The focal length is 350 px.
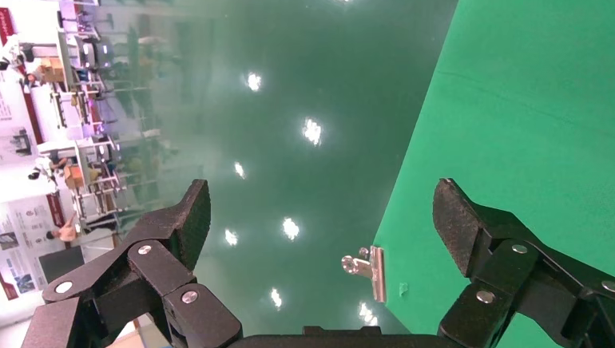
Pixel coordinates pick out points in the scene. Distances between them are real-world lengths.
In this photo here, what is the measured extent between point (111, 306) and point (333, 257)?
44.3cm

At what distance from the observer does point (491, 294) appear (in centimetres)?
8.6

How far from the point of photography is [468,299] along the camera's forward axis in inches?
3.34

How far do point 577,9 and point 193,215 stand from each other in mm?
276

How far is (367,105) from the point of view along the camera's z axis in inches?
15.71

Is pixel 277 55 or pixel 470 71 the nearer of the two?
pixel 470 71

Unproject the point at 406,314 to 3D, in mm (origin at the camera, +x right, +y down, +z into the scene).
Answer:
(120, 171, 422)

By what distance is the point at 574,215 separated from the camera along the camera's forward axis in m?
0.262

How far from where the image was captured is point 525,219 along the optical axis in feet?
0.948

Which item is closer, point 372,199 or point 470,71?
point 470,71

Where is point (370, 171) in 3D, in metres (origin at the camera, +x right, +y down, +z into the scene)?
(0.076, -0.003, 0.418)

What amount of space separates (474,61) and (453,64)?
0.019 meters

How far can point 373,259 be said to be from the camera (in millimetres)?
447

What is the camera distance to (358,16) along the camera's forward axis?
1.243 ft

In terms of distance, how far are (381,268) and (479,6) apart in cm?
30.2

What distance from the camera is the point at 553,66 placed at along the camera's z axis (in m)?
0.251

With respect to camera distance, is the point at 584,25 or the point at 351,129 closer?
the point at 584,25

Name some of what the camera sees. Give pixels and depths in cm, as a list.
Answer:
- metal clip (368, 268): 46.0 cm
